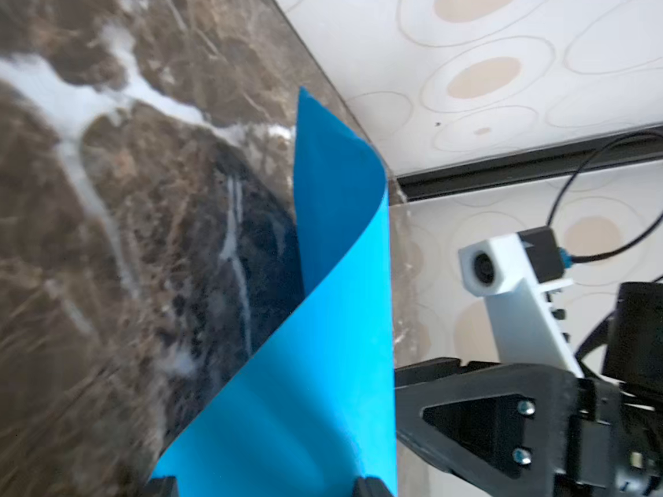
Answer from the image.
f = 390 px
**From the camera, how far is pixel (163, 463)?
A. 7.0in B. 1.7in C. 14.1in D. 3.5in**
D

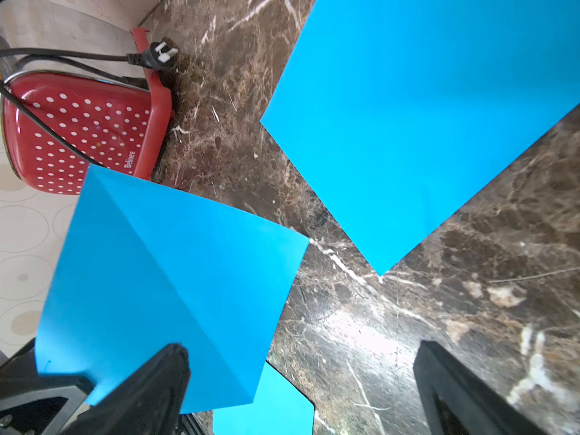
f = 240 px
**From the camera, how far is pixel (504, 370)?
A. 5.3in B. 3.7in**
A

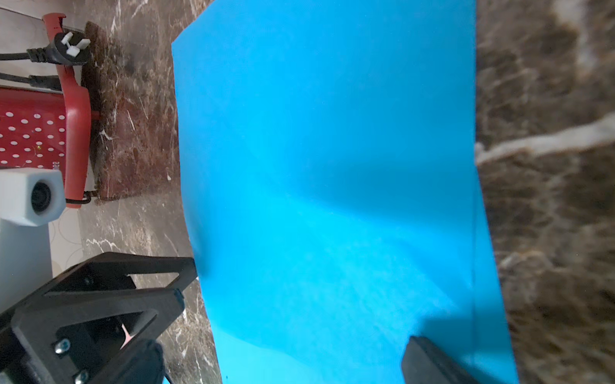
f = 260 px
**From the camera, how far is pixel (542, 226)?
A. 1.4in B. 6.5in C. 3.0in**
C

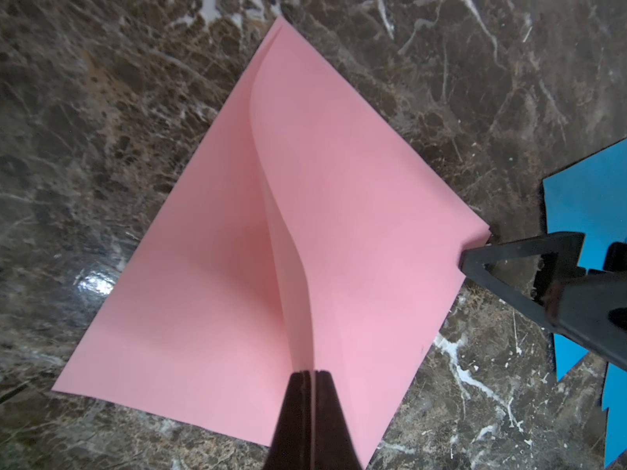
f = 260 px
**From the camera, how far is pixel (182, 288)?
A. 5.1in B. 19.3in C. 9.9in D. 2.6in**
A

